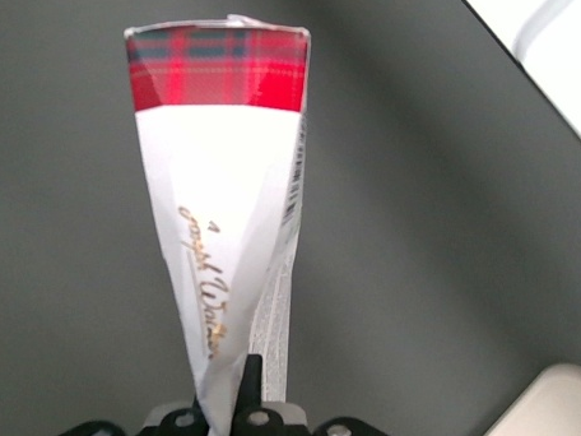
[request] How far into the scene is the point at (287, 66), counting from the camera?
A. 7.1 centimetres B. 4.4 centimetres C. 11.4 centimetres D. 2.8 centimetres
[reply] C
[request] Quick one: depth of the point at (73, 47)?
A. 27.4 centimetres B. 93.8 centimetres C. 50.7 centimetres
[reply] C
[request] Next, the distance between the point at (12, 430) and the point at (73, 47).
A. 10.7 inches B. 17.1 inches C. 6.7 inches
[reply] B
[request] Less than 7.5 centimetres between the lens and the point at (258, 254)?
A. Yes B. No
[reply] B
